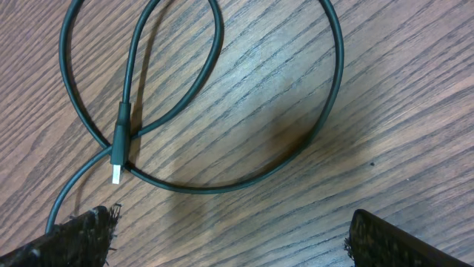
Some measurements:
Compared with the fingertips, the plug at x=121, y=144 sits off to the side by 6.9 centimeters to the left.
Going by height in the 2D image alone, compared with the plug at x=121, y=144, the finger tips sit lower.
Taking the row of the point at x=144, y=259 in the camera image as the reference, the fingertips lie above it.
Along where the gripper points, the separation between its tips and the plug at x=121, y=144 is 5.7 centimeters.
